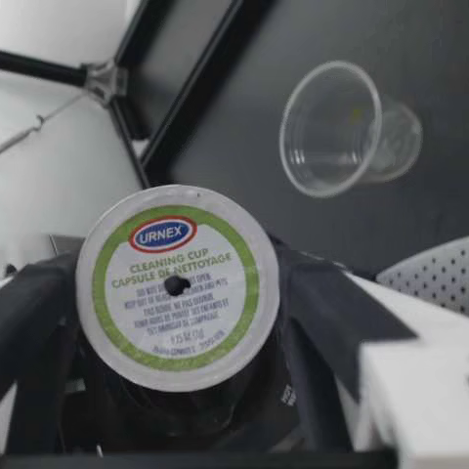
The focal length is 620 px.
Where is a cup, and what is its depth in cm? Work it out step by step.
Position in the image: (347, 136)
Opposite edges: (291, 96), (390, 179)
Apparent size = sqrt((390 - 291)^2 + (179 - 96)^2) = 129 px
Actual size: about 9.4 cm
Depth = focal length * actual size / apparent size = 620 * 9.4 / 129 = 45.2 cm
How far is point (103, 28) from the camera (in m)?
0.834
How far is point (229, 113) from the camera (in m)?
0.614
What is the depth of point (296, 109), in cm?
46.1
